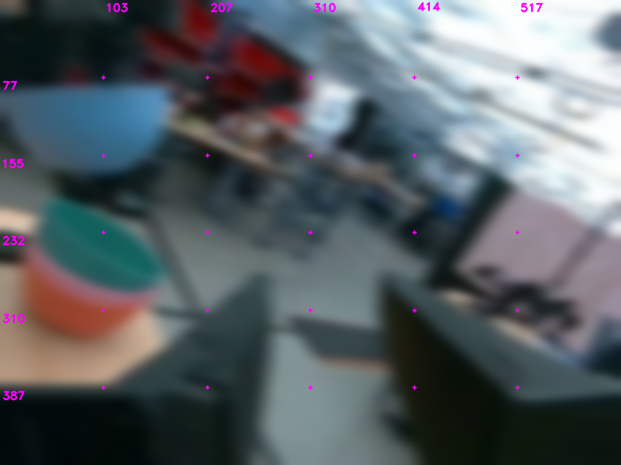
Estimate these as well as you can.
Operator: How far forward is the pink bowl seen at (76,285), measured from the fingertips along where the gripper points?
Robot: roughly 29.4 cm
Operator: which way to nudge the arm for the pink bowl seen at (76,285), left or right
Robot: left
